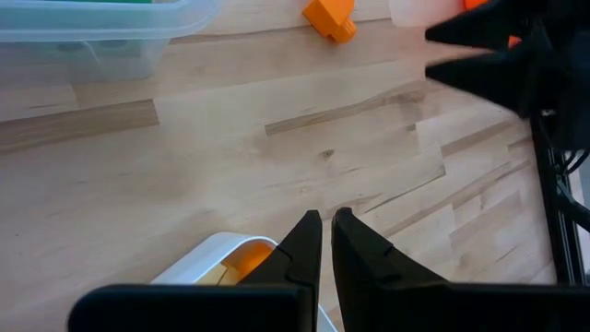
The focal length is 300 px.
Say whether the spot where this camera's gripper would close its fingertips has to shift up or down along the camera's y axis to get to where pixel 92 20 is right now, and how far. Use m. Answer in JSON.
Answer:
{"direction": "up", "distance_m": 0.077}

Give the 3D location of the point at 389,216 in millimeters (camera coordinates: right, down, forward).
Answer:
(119, 62, 387)

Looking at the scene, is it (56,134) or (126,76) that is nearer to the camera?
(56,134)

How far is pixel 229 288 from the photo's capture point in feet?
0.12

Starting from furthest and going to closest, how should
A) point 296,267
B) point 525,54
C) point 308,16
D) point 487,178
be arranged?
1. point 487,178
2. point 308,16
3. point 525,54
4. point 296,267

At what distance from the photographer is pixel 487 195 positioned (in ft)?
1.63

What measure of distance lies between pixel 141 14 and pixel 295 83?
0.704ft

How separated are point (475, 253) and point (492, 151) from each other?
0.17 meters

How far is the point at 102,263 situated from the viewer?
0.24m

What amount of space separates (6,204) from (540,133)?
77.1 centimetres

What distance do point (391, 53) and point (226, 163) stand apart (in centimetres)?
26.8

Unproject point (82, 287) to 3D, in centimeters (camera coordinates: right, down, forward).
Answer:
(-16.7, 9.2, 23.0)

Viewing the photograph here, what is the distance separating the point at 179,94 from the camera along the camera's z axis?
267 millimetres

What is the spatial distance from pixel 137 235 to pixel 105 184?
49 mm

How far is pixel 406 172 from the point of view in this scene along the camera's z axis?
0.41 m

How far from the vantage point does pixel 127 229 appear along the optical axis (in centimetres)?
24.5

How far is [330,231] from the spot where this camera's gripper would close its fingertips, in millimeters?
7

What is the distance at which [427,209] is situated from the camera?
0.42 meters

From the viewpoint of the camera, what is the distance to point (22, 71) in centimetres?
21.6

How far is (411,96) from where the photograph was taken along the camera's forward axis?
1.355ft

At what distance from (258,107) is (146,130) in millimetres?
107

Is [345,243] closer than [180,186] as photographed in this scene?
Yes

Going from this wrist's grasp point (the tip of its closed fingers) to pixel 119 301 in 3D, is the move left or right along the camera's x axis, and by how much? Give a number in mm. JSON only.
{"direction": "left", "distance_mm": 31}

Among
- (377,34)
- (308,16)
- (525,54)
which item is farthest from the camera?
(377,34)

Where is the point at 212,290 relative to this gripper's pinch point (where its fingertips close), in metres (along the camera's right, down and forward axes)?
(-0.020, -0.005, -0.074)

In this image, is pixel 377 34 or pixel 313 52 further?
pixel 377 34

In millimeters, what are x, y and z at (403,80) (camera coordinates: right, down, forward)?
(145, -120, 407)
